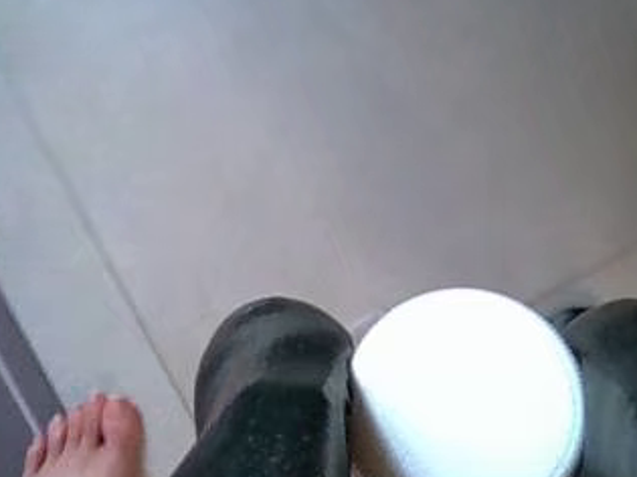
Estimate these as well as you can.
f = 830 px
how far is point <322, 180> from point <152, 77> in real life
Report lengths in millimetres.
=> 163 mm
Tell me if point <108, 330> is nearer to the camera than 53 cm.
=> No
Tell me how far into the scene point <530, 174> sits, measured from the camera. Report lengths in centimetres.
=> 63.2 cm
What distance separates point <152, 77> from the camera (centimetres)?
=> 68.9 cm
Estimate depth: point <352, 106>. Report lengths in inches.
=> 26.0 in
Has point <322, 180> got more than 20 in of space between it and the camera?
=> Yes
